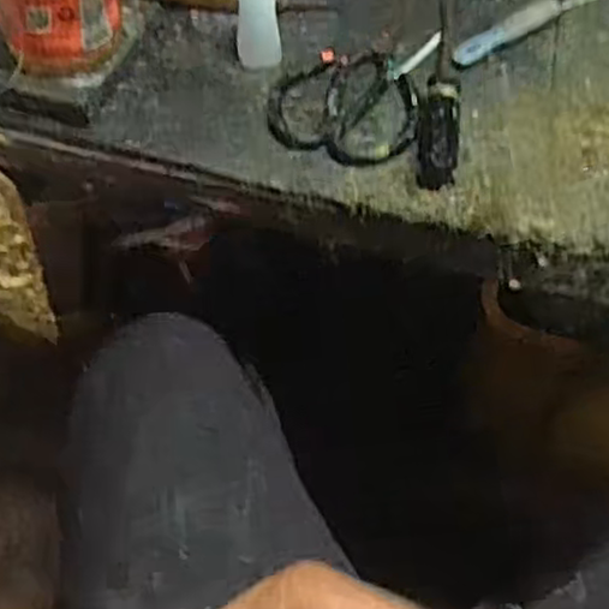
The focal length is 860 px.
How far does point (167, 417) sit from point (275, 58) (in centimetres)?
26.3

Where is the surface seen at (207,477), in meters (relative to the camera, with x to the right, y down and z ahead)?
(-0.061, 0.108, 0.540)

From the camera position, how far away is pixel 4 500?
103.3 cm

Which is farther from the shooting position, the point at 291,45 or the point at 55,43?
the point at 291,45

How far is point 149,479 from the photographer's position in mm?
533

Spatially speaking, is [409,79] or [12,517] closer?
[409,79]

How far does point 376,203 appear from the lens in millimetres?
548

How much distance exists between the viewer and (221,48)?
0.628 meters

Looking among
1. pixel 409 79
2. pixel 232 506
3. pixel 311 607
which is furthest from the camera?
pixel 409 79

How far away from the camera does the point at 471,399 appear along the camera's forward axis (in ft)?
3.212

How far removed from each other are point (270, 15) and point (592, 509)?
0.646 metres

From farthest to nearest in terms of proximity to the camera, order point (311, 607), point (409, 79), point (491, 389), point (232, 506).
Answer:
point (491, 389)
point (409, 79)
point (232, 506)
point (311, 607)

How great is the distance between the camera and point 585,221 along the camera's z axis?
0.532m

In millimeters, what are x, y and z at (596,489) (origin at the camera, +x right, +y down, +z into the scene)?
(313, 198, 939)

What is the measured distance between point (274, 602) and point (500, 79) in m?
0.509

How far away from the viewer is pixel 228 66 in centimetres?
61.6

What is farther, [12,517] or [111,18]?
[12,517]

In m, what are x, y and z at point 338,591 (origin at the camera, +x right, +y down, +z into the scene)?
(0.007, 0.057, 0.172)

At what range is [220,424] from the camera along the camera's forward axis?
0.582 meters

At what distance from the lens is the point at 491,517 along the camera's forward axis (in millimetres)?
980

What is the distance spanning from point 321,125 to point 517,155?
13.0 centimetres

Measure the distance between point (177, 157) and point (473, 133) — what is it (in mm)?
199

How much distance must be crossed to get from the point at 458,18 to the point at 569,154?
15.6 cm
